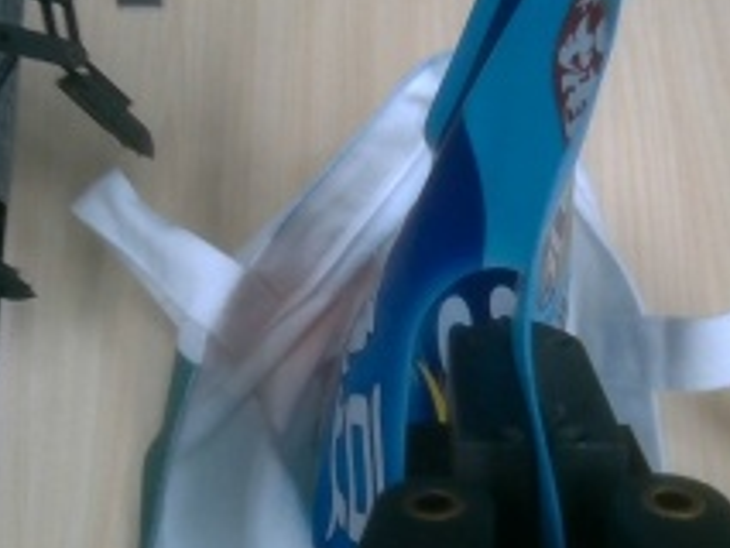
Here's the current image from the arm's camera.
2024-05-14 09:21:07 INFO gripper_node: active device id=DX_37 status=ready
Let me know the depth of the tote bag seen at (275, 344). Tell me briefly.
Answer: 11.7 in.
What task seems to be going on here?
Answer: The gripper seems to be moving a blue packet into or out of a white bag.
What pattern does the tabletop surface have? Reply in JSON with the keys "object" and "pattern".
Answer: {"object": "tabletop", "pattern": "wood grain"}
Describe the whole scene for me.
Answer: A black gripper reaches in from the bottom and holds a shiny blue packet with printed lettering. Behind it, a pale fabric bag with white straps lies on a light wooden surface. Some dark mechanical parts show at the upper left.
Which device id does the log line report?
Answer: The log line reports device id DX_37.
